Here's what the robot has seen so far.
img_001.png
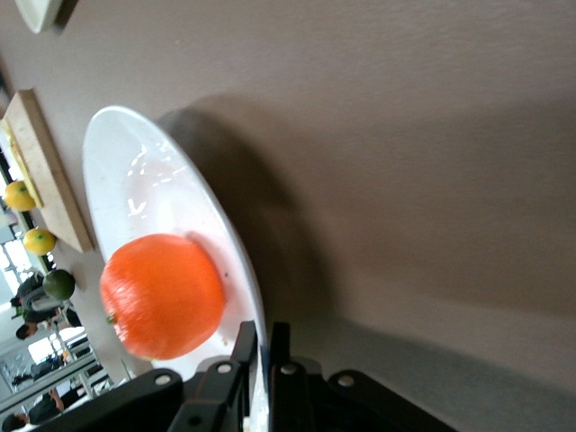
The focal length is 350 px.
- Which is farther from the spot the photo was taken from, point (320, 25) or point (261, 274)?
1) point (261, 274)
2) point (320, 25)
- 1) point (261, 274)
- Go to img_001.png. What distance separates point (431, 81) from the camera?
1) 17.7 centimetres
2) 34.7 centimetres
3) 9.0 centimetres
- 3) 9.0 centimetres
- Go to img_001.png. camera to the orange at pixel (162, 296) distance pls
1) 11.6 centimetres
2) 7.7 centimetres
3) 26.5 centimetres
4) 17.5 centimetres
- 4) 17.5 centimetres
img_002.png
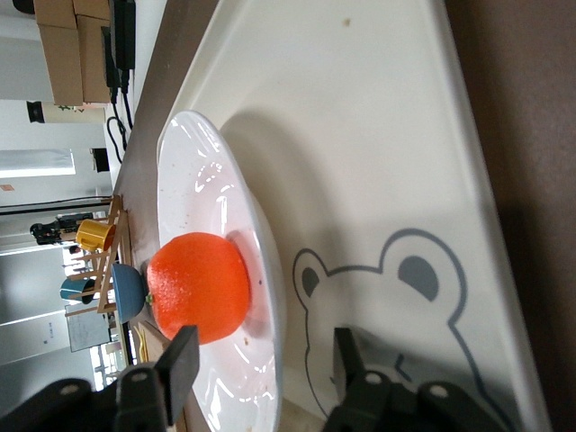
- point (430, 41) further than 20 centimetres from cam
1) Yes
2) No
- 2) No
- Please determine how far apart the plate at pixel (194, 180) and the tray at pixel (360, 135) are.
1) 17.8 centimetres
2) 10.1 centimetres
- 1) 17.8 centimetres
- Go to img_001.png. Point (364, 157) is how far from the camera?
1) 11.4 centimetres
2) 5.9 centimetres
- 1) 11.4 centimetres
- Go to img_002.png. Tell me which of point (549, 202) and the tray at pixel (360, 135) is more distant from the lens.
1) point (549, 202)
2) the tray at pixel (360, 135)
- 2) the tray at pixel (360, 135)
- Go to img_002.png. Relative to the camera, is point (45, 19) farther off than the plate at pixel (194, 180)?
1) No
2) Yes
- 2) Yes
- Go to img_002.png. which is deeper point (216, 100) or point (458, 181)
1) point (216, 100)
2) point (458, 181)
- 1) point (216, 100)
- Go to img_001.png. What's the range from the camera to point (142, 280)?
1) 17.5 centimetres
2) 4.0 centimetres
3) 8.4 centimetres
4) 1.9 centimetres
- 1) 17.5 centimetres
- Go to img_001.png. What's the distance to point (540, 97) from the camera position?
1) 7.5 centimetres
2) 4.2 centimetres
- 1) 7.5 centimetres
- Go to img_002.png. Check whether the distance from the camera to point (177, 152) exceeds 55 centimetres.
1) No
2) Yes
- 1) No
